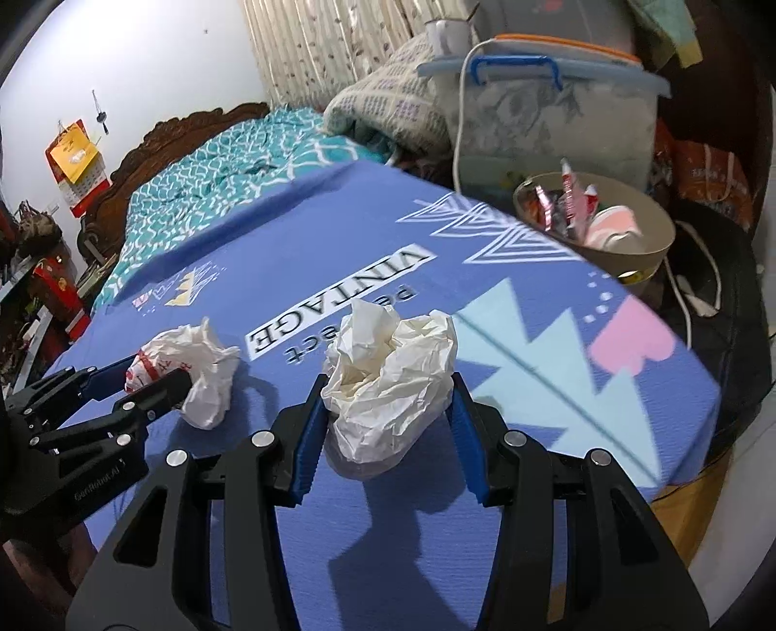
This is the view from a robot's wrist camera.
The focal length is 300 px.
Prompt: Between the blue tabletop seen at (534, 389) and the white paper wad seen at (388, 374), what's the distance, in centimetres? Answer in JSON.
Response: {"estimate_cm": 8.9}

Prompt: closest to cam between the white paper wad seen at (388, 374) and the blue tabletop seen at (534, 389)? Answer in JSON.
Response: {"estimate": "white paper wad"}

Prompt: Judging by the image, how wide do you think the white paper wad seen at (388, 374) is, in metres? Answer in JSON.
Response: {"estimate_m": 0.046}

